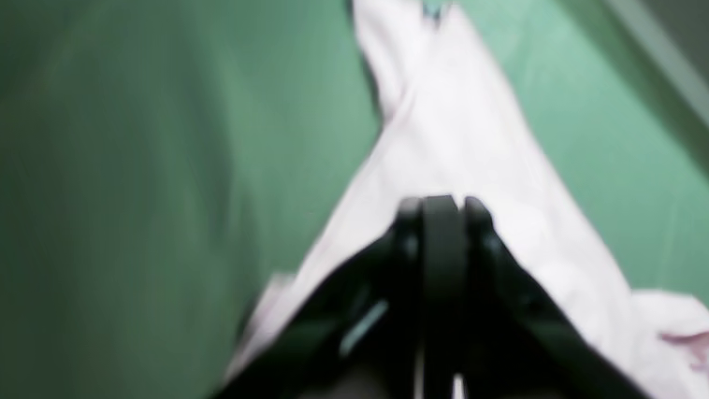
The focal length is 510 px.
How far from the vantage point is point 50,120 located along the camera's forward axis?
299 millimetres

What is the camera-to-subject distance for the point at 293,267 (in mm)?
320

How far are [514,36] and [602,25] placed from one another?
155 millimetres

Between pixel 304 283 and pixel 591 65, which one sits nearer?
pixel 304 283

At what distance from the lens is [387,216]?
356 millimetres

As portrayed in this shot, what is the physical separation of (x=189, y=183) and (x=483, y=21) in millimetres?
304

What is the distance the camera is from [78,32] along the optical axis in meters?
0.321

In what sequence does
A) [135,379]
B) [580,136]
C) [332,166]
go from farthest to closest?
[580,136]
[332,166]
[135,379]

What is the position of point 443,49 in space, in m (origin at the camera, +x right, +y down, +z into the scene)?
(0.076, -0.124, 0.435)

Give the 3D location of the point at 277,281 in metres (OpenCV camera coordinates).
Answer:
(-0.045, 0.050, 0.314)

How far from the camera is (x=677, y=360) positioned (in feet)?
1.402

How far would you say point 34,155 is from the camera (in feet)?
0.952

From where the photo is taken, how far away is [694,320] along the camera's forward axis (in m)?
0.452

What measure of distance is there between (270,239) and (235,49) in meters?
0.128

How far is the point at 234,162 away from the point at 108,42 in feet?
0.307

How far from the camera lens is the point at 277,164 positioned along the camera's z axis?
1.118 feet

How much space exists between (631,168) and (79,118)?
18.73 inches

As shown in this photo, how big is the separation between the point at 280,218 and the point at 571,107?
0.320 m

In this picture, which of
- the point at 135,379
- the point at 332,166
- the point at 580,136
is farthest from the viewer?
the point at 580,136

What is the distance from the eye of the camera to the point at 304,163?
1.142ft

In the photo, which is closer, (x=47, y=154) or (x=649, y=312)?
(x=47, y=154)

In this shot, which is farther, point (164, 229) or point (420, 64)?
point (420, 64)

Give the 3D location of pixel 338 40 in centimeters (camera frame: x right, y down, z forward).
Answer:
(-1.0, -11.5, 39.4)
